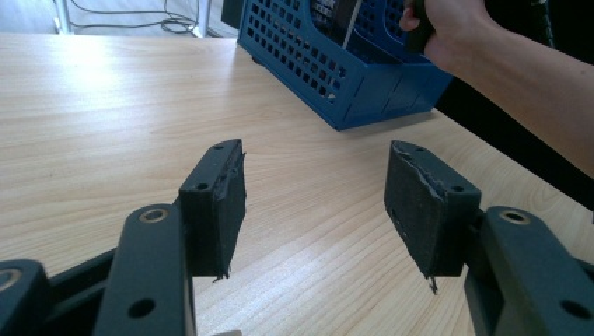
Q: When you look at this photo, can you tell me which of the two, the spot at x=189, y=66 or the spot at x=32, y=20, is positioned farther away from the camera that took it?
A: the spot at x=32, y=20
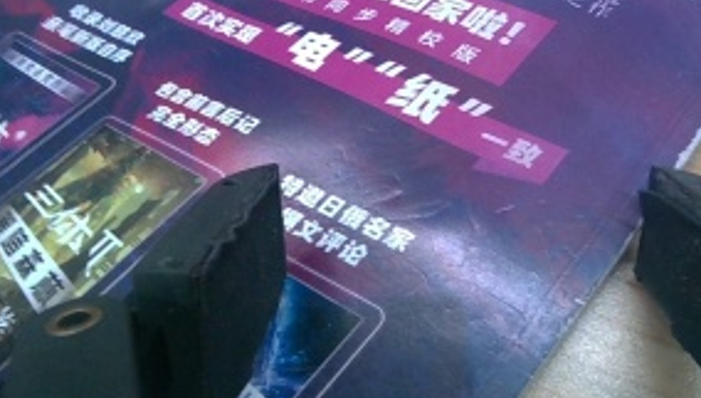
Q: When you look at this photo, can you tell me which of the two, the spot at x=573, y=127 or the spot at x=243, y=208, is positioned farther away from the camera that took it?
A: the spot at x=573, y=127
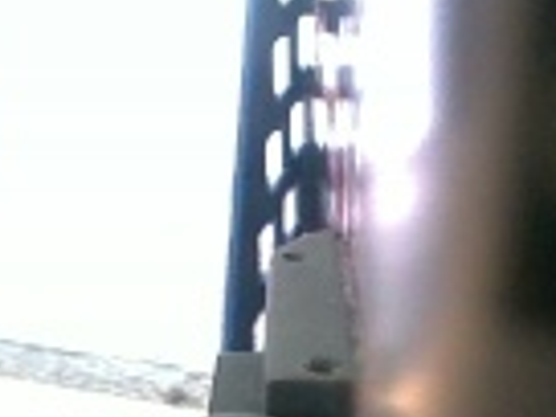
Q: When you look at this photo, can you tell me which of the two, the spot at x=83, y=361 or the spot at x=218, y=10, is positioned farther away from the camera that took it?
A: the spot at x=218, y=10
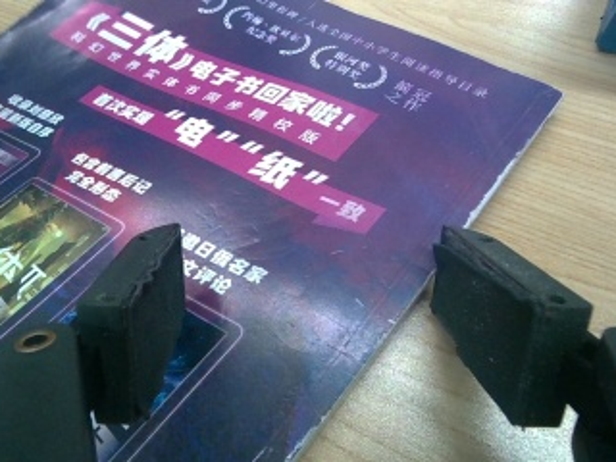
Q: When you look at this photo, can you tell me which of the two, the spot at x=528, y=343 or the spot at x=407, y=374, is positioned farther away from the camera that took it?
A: the spot at x=407, y=374
